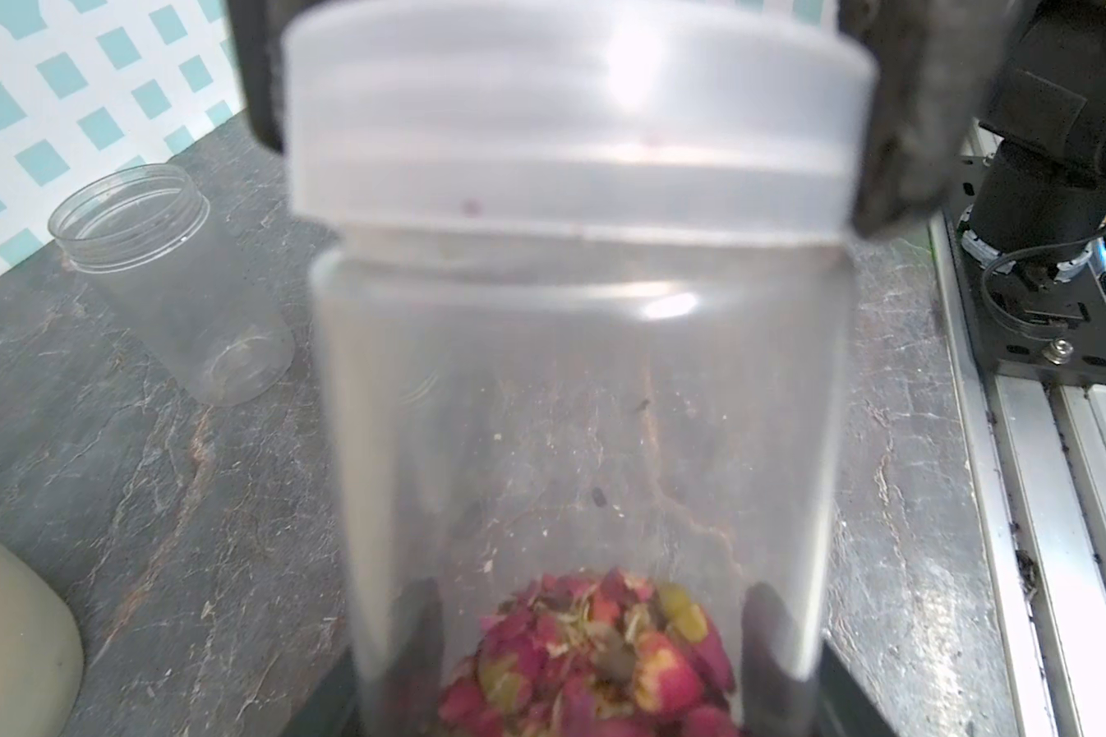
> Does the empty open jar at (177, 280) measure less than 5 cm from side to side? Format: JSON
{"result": false}
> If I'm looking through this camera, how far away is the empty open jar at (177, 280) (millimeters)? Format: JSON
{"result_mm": 278}
